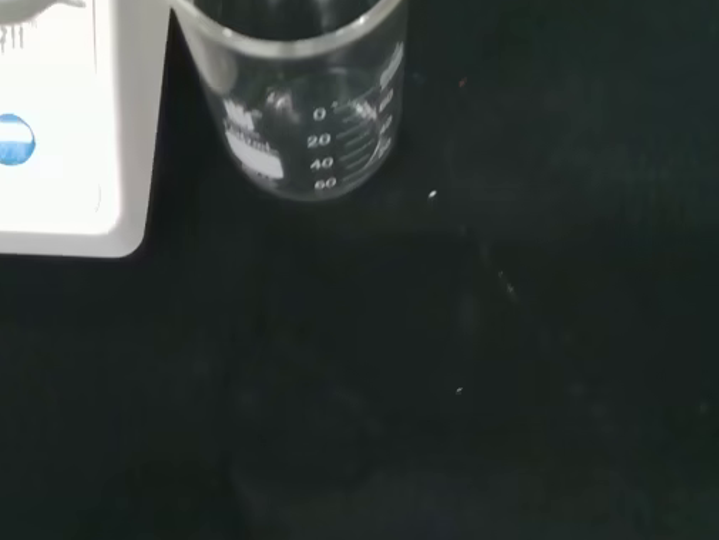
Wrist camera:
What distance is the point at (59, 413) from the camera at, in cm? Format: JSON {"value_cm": 22.0}
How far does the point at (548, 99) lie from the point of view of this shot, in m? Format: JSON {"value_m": 0.250}
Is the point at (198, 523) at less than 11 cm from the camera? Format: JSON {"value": false}
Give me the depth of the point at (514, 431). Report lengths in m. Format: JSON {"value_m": 0.220}
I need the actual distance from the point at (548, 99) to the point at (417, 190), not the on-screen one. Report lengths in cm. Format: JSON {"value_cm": 4.7}
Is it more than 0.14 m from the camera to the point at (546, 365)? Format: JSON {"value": true}
